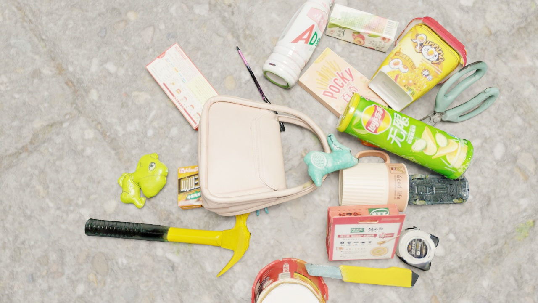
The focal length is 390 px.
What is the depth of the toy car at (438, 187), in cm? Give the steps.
Opposite edges: (409, 189), (469, 189)
True span across the view ~ 10.6 cm
Apparent span = 469 - 409 = 60 px
Depth = focal length * true span / apparent span = 390 * 10.6 / 60 = 68.9 cm
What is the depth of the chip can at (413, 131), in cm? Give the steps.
Opposite edges: (344, 110), (470, 163)
True span across the view ~ 23.0 cm
Apparent span = sqrt((470 - 344)**2 + (163 - 110)**2) = 137 px
Depth = focal length * true span / apparent span = 390 * 23.0 / 137 = 65.5 cm
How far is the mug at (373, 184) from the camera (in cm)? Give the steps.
Opposite edges: (338, 180), (409, 180)
True span across the view ~ 12.3 cm
Apparent span = 409 - 338 = 71 px
Depth = focal length * true span / apparent span = 390 * 12.3 / 71 = 67.6 cm
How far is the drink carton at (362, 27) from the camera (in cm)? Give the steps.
Opposite edges: (329, 18), (395, 38)
True span across the view ~ 12.7 cm
Apparent span = sqrt((395 - 329)**2 + (38 - 18)**2) = 69 px
Depth = focal length * true span / apparent span = 390 * 12.7 / 69 = 71.8 cm
